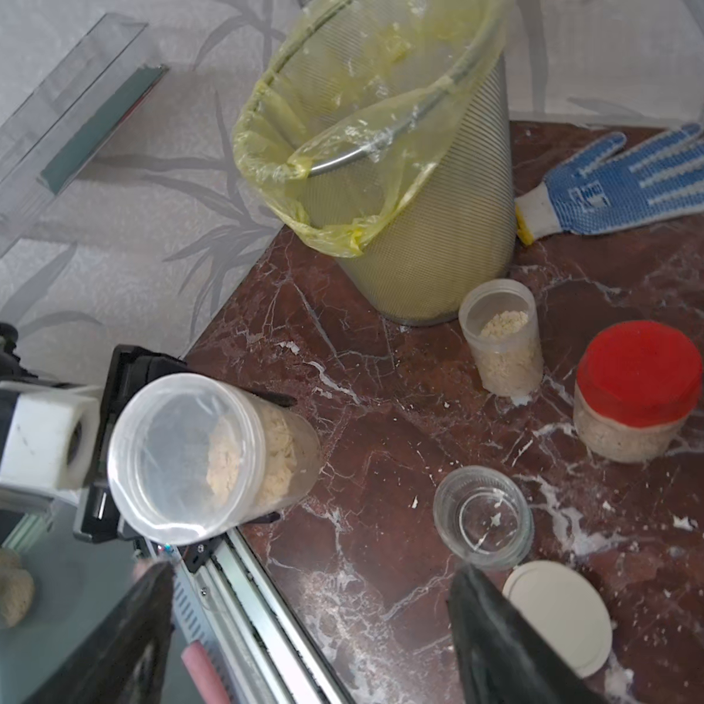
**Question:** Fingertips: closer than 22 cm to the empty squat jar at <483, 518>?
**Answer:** Nope

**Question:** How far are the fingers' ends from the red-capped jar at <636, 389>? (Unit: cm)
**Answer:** 29.3

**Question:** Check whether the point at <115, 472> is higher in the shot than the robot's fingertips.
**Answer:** Yep

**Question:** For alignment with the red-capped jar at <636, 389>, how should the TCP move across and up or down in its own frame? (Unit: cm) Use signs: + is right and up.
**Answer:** (22.8, -5.6)

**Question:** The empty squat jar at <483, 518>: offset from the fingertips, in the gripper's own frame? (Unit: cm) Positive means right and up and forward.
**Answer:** (17.7, -23.3, 23.2)

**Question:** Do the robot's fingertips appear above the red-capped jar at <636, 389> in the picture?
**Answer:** Nope

